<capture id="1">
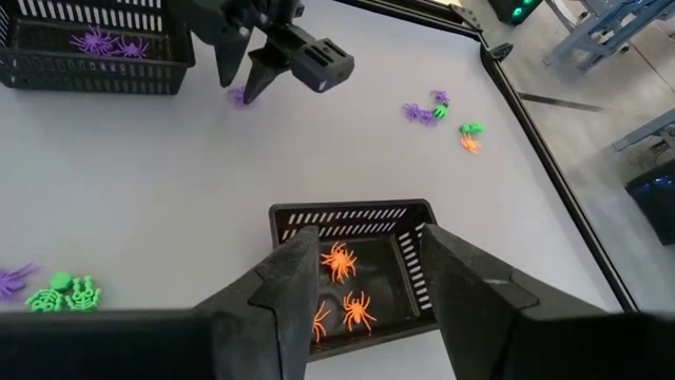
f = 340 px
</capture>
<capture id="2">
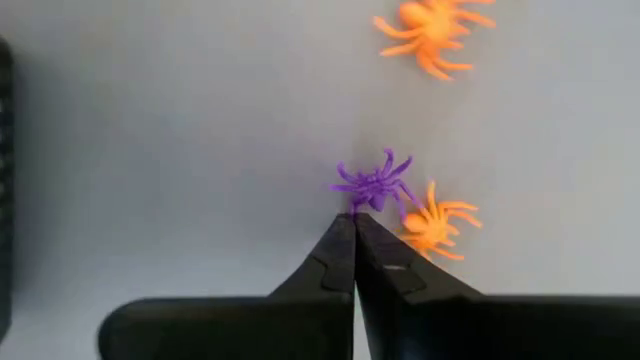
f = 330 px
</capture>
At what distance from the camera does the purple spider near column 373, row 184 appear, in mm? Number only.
115

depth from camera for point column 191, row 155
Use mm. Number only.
105

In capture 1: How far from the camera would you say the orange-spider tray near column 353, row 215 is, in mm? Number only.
297

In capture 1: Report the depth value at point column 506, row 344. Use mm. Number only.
62

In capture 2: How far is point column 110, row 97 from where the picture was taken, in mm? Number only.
98

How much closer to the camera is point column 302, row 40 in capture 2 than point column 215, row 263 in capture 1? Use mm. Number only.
174

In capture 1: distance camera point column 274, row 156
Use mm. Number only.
341

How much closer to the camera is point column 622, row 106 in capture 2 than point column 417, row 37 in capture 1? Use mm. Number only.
433

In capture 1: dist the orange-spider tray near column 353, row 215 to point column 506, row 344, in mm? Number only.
235

